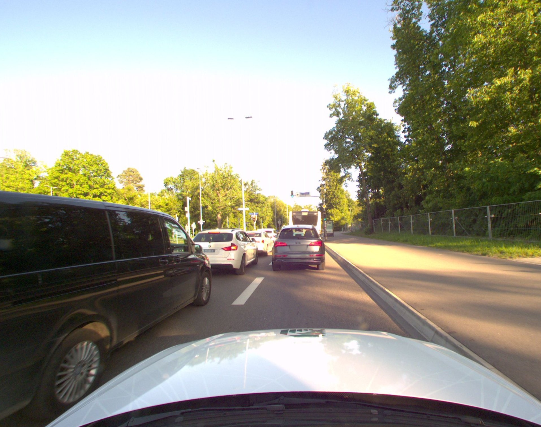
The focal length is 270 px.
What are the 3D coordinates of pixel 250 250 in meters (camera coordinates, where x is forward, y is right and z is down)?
(10.41, -0.69, 1.41)

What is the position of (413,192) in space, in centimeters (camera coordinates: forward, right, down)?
(2709, 1487, -214)

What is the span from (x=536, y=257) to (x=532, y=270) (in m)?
2.65

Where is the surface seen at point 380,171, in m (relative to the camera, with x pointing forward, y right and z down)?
(36.72, 15.25, -5.70)

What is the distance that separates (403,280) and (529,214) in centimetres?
1261

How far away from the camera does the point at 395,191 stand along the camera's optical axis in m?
29.8

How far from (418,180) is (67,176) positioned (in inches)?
2735

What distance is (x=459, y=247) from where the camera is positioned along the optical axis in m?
11.8

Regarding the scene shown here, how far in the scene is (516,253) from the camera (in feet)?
28.9

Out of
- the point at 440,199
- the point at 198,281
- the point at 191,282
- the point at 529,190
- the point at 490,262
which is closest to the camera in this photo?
the point at 191,282

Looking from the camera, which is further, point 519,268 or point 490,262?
point 490,262

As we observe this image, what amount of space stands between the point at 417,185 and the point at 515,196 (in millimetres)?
14794

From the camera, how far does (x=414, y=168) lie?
75.5 ft

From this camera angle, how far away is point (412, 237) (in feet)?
60.7

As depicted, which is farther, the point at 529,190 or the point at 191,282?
the point at 529,190

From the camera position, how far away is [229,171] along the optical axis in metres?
63.0

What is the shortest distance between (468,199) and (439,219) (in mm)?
4387

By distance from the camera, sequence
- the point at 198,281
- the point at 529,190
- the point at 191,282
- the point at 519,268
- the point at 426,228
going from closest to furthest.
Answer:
the point at 191,282 < the point at 198,281 < the point at 519,268 < the point at 529,190 < the point at 426,228

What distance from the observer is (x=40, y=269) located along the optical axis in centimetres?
224

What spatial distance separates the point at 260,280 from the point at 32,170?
87.9 metres

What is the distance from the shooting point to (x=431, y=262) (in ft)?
27.9

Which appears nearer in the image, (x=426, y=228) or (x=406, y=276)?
(x=406, y=276)

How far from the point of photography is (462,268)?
7043mm
